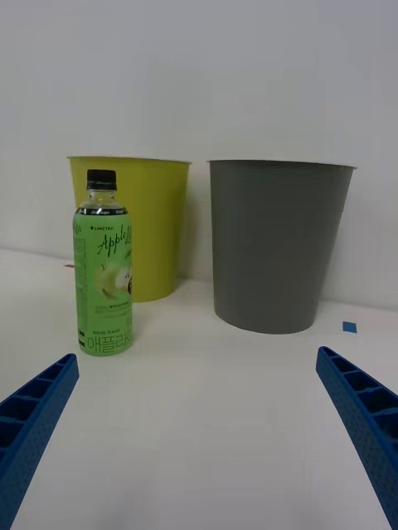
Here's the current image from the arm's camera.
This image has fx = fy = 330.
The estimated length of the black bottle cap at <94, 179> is 2.9cm.
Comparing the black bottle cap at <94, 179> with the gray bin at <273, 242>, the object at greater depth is the gray bin.
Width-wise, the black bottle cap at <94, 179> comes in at 2.0cm.
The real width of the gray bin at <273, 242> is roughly 16.5cm.
